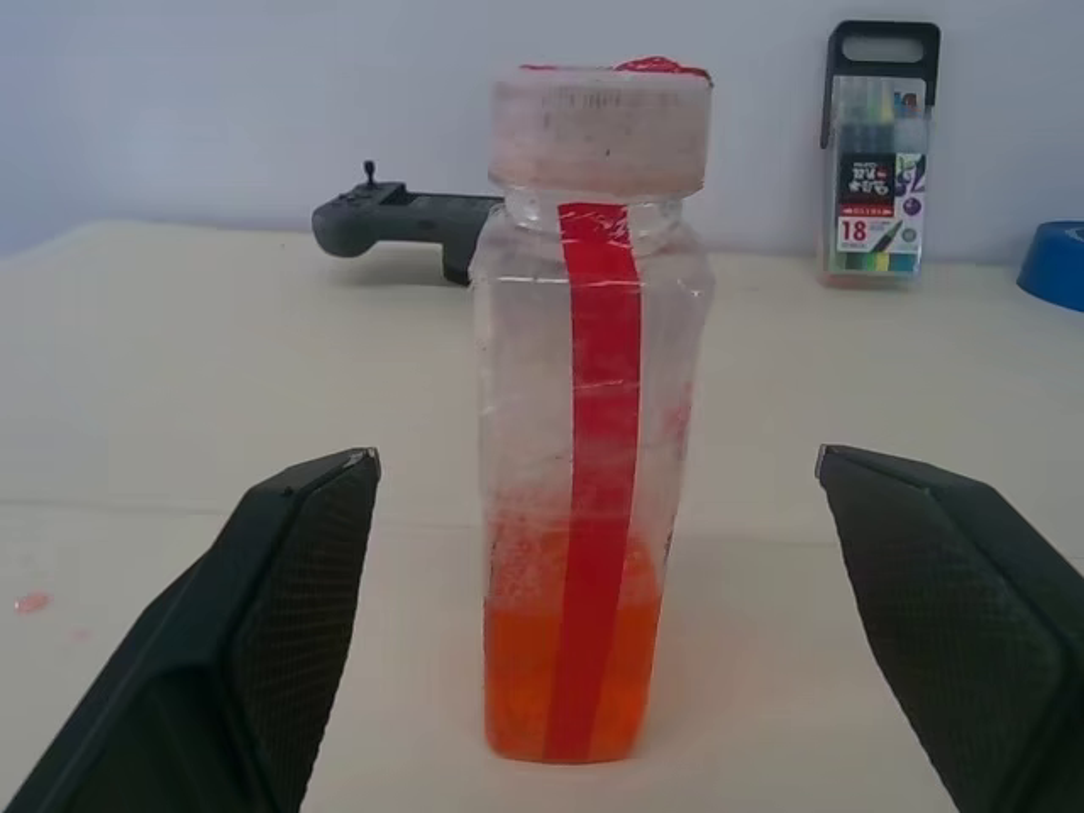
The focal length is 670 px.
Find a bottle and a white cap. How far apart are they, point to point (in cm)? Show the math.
Bottle: at (588, 270), depth: about 11.3 cm
White cap: at (619, 131), depth: about 10.8 cm
Difference in the image plane: about 2.2 cm
Depth difference = 11.3 - 10.8 = 0.5 cm
Distance = sqrt(difference in the image plane^2 + depth difference^2) = sqrt(2.2^2 + 0.5^2) = 2.3 cm
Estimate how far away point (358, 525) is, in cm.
9.2
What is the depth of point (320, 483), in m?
0.083
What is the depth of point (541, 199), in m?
0.115
